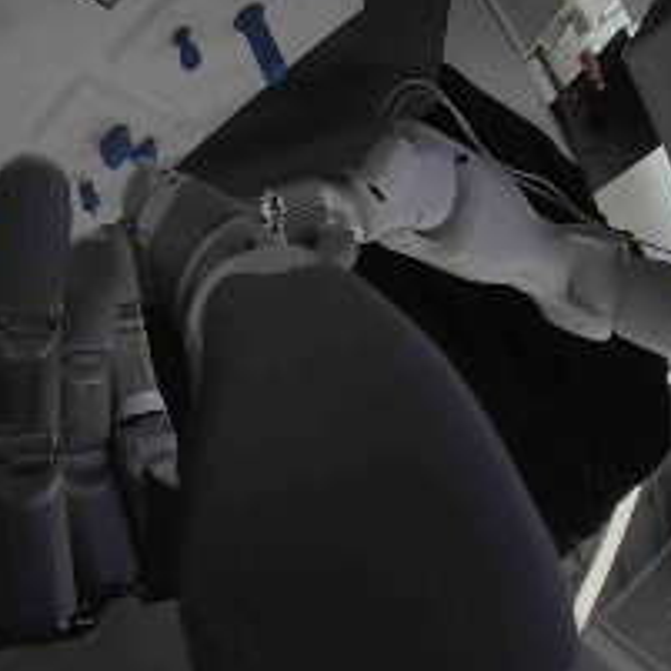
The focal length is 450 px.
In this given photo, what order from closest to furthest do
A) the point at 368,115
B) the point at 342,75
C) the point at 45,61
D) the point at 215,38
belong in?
the point at 45,61, the point at 215,38, the point at 342,75, the point at 368,115

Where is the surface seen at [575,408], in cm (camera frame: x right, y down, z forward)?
(78.3, 18.4, 137.7)

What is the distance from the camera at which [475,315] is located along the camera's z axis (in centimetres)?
136.1

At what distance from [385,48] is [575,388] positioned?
1.233m

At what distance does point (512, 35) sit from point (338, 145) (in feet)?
4.338

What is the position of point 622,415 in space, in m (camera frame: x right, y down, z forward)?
(0.956, 0.204, 1.359)

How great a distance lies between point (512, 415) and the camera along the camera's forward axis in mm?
1346

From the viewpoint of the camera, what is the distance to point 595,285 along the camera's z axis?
520mm

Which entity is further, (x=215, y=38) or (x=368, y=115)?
(x=368, y=115)

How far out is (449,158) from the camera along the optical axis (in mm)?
447

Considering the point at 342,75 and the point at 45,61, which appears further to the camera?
the point at 342,75

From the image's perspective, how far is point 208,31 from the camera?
0.256 meters

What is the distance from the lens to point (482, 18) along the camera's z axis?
5.053ft

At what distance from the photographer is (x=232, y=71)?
1.028 feet

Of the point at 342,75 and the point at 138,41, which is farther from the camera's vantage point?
the point at 342,75

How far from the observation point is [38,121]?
22.0 cm

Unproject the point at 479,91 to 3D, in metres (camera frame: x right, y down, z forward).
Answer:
(0.514, -0.652, 1.449)

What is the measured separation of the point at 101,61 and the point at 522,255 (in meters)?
0.451

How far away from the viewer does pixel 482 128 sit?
142.9cm

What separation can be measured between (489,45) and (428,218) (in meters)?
1.429

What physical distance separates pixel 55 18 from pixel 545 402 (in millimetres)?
1484

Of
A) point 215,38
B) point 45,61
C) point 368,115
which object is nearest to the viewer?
point 45,61

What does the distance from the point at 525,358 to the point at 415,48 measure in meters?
1.077
